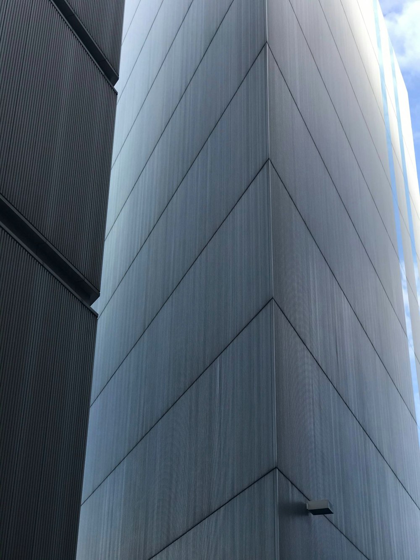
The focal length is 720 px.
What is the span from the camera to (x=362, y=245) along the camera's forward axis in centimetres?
1664

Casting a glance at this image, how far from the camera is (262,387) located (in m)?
9.95

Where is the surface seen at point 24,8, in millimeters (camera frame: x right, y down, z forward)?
(-3033, -4448, 11734)

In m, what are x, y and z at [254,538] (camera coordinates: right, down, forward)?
(0.57, 3.32, 9.17)

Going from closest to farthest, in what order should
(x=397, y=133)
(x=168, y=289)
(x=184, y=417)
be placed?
(x=184, y=417) < (x=168, y=289) < (x=397, y=133)

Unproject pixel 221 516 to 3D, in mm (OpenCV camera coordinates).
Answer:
(162, 3314, 10031)

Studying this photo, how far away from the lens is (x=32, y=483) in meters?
9.48

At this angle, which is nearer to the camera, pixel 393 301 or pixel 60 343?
pixel 60 343

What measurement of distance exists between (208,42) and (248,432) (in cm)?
936

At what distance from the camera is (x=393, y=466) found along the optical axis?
14.8 m

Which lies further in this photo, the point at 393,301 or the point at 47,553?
the point at 393,301

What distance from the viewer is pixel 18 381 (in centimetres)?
959

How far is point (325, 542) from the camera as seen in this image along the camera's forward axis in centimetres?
1005

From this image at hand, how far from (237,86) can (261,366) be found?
6.00 meters

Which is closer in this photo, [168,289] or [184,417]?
[184,417]

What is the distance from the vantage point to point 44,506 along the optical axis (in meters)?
9.63

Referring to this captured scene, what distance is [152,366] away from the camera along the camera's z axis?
1417cm

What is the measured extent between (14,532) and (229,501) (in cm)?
290

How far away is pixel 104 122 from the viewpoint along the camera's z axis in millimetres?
13391

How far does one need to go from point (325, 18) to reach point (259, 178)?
778 centimetres

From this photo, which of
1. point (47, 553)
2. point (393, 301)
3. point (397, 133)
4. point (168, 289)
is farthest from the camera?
point (397, 133)

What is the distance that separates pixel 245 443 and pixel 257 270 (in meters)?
2.61

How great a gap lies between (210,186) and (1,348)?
5547 millimetres
